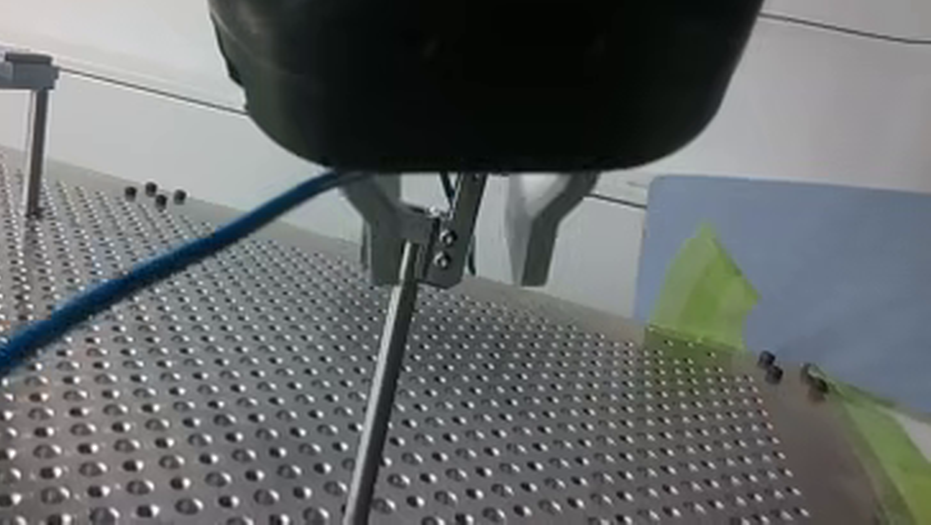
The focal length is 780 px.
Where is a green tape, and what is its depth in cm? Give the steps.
Pixel: (707, 300)
Edges: (668, 272), (755, 301)
Size in pixels = √((755 - 668)² + (301 - 272)²) = 92 px
True size ≈ 6.9 cm
Depth = focal length · true size / size in pixels = 780 · 6.9 / 92 = 58.5 cm
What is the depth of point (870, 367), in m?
0.678
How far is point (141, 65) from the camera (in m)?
1.354
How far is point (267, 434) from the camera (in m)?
0.333
